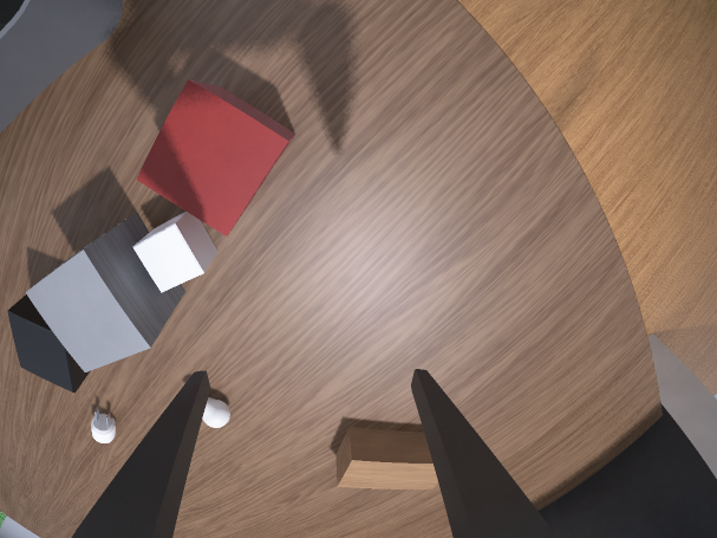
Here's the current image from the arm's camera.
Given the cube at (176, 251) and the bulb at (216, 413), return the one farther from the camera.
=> The bulb, I'd say.
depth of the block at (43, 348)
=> That's 6.3 inches.
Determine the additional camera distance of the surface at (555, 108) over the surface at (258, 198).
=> Around 30.5 inches deeper.
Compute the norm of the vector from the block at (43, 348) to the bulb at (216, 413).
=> Approximately 5.5 inches.
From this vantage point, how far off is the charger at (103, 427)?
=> Maybe 9.5 inches.
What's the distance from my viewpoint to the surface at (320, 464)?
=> I'd say 12.1 inches.
